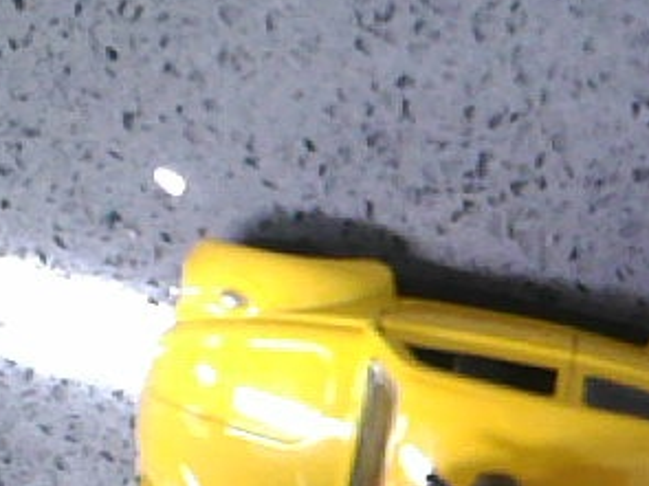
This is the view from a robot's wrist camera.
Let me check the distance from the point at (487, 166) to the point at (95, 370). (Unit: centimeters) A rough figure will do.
7 cm.
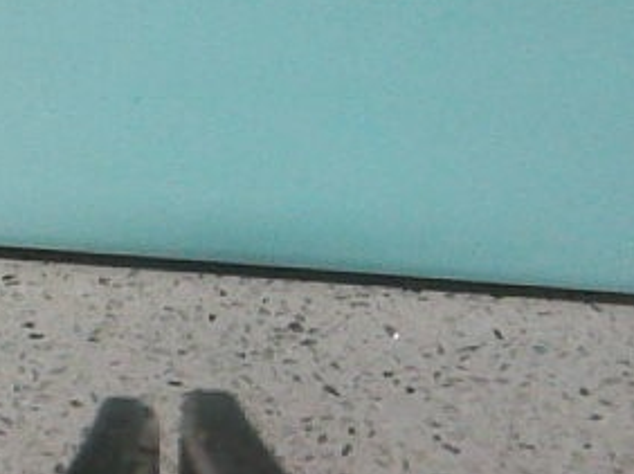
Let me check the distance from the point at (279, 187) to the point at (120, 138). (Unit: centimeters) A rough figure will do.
3 cm.
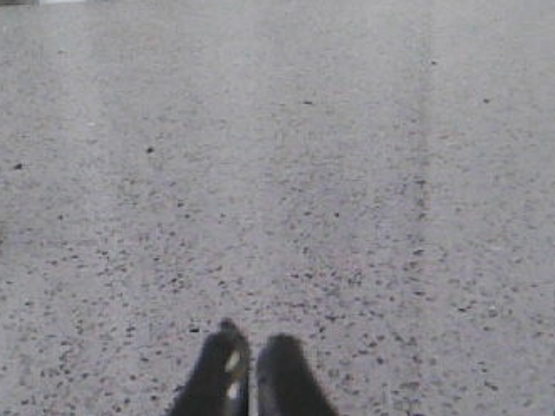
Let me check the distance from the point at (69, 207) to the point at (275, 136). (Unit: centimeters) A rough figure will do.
10 cm.
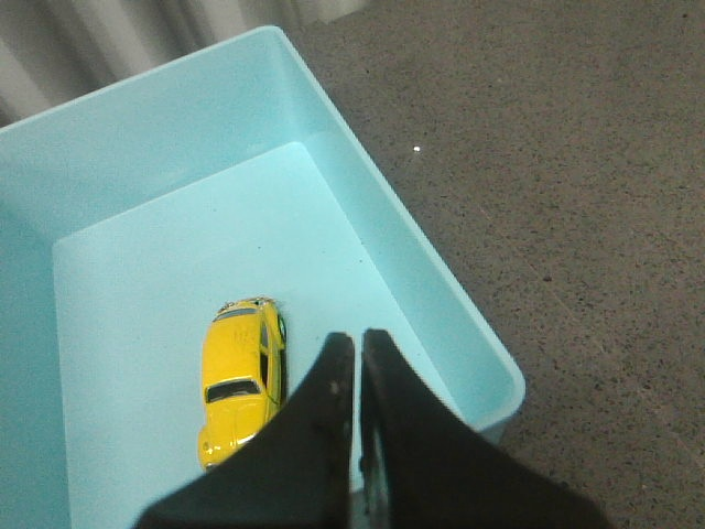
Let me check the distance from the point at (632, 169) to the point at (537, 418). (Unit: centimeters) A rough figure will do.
20 cm.
